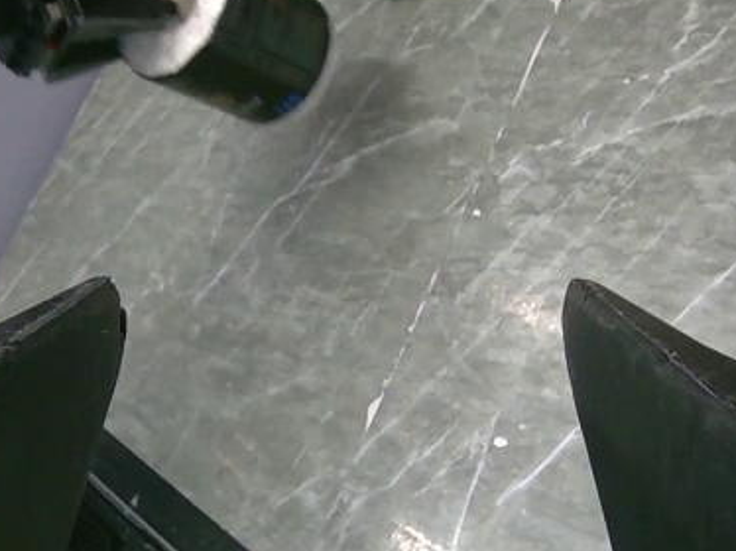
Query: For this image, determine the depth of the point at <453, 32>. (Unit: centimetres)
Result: Roughly 55.1 cm.
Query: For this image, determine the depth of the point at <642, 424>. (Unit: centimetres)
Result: Roughly 10.8 cm.
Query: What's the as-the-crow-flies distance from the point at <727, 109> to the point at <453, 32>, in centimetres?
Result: Roughly 20.8 cm.
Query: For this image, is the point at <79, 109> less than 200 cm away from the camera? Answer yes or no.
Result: Yes.
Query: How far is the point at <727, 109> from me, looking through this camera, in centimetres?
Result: Roughly 42.0 cm.
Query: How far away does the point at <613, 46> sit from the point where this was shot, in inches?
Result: Roughly 18.6 in.
